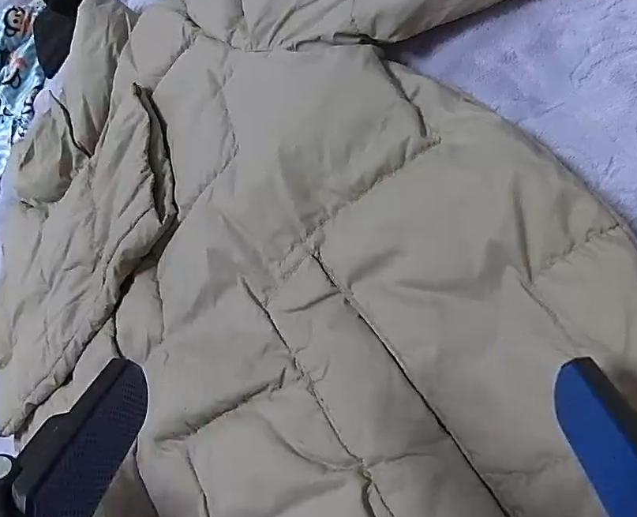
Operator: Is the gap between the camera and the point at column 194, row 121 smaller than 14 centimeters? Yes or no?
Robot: No.
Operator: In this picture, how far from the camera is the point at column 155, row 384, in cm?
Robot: The depth is 26.3 centimeters.
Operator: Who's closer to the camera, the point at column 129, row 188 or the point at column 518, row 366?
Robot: The closer one is the point at column 518, row 366.
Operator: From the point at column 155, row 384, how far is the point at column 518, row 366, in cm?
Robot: Best guess: 20.2 centimeters.
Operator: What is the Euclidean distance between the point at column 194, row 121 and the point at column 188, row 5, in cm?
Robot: ~11.3 centimeters
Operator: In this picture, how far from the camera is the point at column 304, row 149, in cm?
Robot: Its depth is about 20.7 centimeters.
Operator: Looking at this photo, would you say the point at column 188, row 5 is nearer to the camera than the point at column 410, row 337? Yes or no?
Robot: No.
